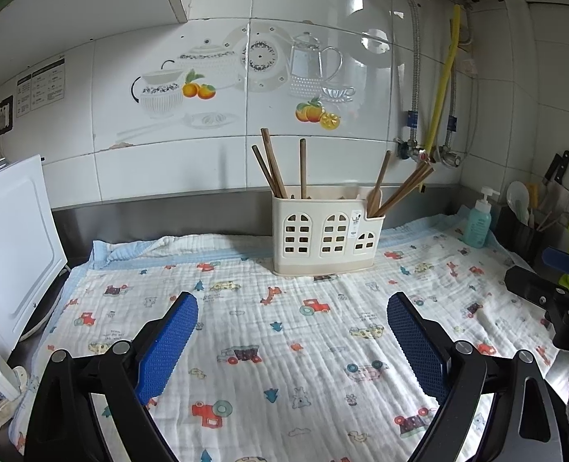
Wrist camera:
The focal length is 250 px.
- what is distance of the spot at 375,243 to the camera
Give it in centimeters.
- It's about 43.8 centimeters away.
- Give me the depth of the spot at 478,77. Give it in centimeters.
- Looks like 47.4 centimeters.
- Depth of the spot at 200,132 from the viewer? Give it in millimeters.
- Somewhere near 443 millimeters.
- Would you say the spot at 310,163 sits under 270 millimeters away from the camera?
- no
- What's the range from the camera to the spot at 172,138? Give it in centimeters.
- 43.3 centimeters.
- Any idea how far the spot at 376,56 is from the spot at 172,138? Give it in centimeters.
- approx 47.8 centimeters
